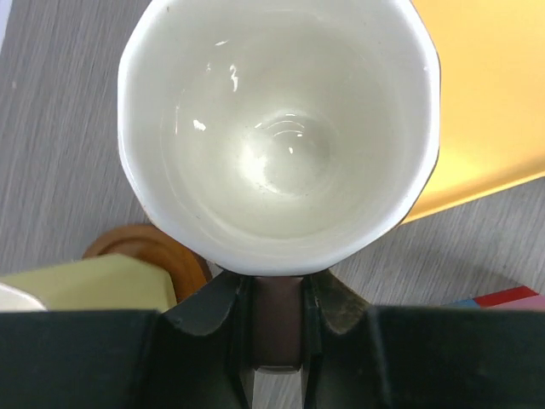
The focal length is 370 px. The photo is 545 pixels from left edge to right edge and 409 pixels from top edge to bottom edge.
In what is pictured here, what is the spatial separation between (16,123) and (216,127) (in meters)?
0.252

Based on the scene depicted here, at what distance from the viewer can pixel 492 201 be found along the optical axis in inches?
8.67

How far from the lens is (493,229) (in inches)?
8.69

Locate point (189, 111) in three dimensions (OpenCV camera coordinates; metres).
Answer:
(-0.026, -0.029, 0.115)

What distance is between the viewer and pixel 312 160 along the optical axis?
0.136 meters

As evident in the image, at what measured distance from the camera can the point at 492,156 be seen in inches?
8.54

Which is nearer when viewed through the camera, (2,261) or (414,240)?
(414,240)

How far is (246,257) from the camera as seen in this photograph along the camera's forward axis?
9.1cm

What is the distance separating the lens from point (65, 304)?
16.0 cm

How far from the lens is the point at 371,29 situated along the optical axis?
9.4 centimetres

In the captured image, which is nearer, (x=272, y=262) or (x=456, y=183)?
(x=272, y=262)

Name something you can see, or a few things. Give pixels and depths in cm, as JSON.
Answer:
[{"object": "pink cup", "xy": [279, 136], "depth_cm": 13.7}]

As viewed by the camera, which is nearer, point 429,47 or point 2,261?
point 429,47

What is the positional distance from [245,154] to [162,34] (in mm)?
50

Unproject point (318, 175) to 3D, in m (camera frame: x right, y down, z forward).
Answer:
(0.017, -0.011, 0.136)

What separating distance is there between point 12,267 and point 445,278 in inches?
12.97

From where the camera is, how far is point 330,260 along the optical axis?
8.8 cm

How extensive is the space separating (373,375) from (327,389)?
2.8 centimetres
